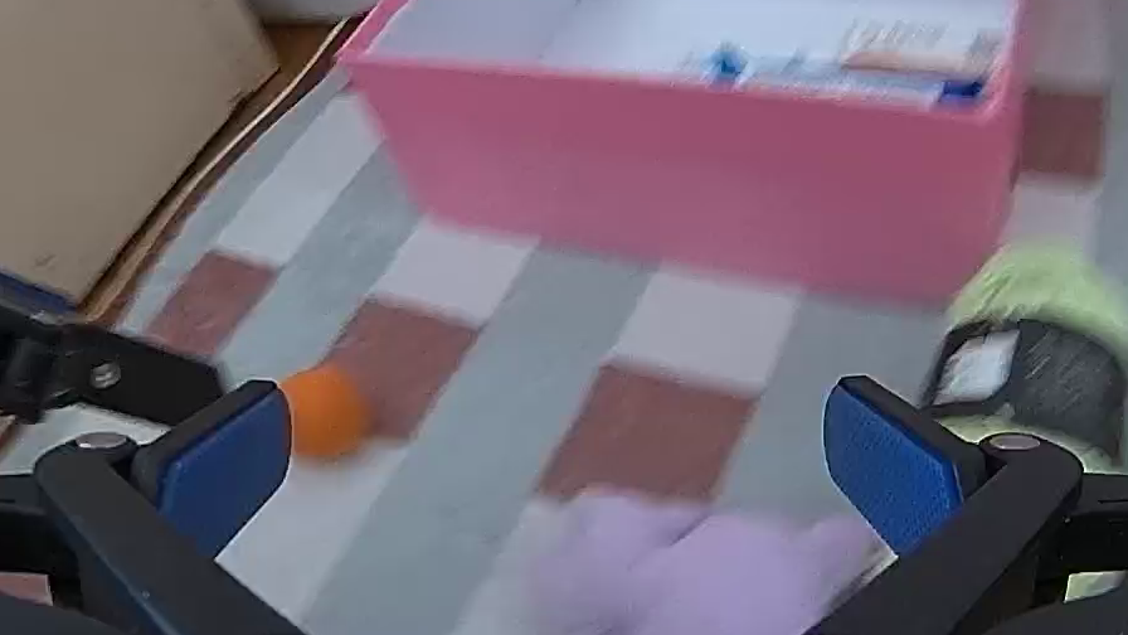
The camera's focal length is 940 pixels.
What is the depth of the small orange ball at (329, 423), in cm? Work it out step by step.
True size ≈ 4.1 cm
Edges: (317, 364), (337, 458)
Size in pixels = √((337 - 317)² + (458 - 364)²) = 96 px
Depth = focal length · true size / size in pixels = 940 · 4.1 / 96 = 40.1 cm
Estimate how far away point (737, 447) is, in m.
0.345
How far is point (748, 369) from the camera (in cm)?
36.8
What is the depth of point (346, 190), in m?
0.525
